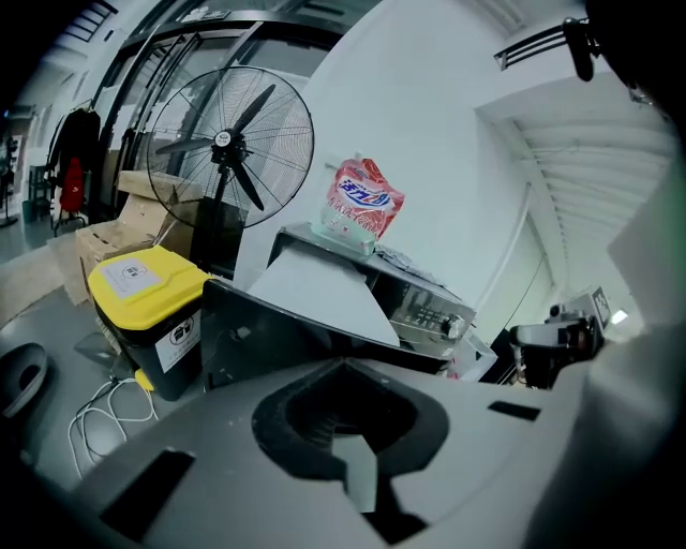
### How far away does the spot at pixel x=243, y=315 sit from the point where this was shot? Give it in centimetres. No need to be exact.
~10 centimetres.

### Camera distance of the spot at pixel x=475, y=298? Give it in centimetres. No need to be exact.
~146 centimetres.

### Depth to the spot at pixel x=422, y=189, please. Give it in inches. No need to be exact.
~39 inches.

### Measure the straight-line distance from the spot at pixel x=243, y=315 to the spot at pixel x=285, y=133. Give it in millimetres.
~907 millimetres.

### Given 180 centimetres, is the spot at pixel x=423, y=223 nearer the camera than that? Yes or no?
Yes.

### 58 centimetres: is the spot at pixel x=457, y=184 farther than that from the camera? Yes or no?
Yes.

